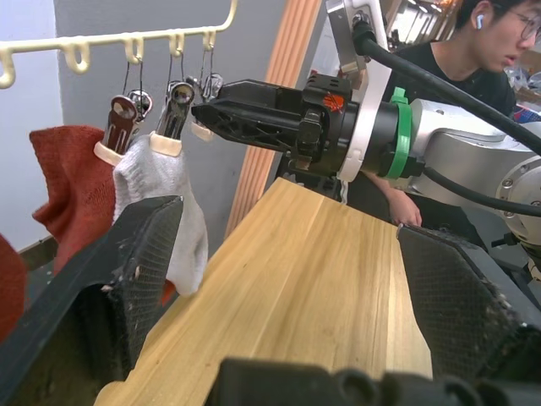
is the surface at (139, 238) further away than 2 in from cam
yes
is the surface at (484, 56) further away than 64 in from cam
no
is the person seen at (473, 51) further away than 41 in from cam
no
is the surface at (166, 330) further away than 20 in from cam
no
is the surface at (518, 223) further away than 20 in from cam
no
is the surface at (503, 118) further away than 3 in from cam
yes
